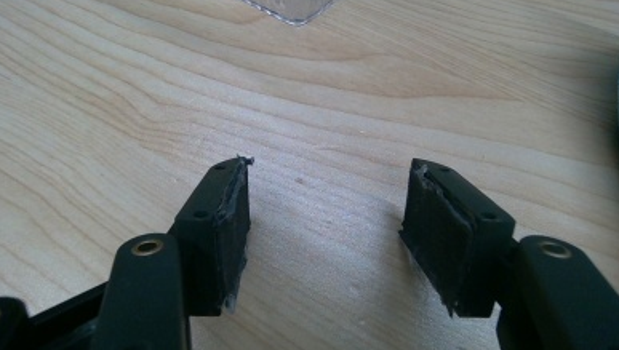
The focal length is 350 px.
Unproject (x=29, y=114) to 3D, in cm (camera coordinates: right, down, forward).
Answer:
(-10.6, -2.3, 12.7)

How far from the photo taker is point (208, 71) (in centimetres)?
14.0

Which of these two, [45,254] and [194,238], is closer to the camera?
[194,238]

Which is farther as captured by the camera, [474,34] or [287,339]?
[474,34]

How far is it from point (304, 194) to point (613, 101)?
0.418 ft

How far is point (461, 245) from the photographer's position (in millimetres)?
70

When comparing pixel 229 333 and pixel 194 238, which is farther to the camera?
pixel 229 333

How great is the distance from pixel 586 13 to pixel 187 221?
201 millimetres

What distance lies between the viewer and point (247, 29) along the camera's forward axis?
0.504 ft

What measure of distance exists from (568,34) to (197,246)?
7.15 inches

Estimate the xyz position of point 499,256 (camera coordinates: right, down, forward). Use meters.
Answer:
(0.037, 0.016, 0.068)

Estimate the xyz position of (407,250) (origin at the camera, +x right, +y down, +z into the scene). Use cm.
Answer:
(2.9, 2.3, 10.6)

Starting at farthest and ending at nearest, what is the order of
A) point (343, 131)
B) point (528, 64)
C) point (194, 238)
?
point (528, 64), point (343, 131), point (194, 238)

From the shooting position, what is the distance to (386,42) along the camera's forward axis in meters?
0.15

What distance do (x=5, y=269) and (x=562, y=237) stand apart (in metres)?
0.17

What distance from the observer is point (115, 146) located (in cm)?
12.1

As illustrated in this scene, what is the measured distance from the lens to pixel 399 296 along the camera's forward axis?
3.90 inches

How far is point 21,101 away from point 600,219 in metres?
0.21

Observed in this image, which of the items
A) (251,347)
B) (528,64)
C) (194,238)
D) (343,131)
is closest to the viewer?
(194,238)

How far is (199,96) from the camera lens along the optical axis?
0.13m

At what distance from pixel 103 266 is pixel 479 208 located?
10.2cm

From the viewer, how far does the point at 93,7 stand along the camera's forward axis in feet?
0.52

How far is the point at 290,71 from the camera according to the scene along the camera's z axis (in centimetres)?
14.1
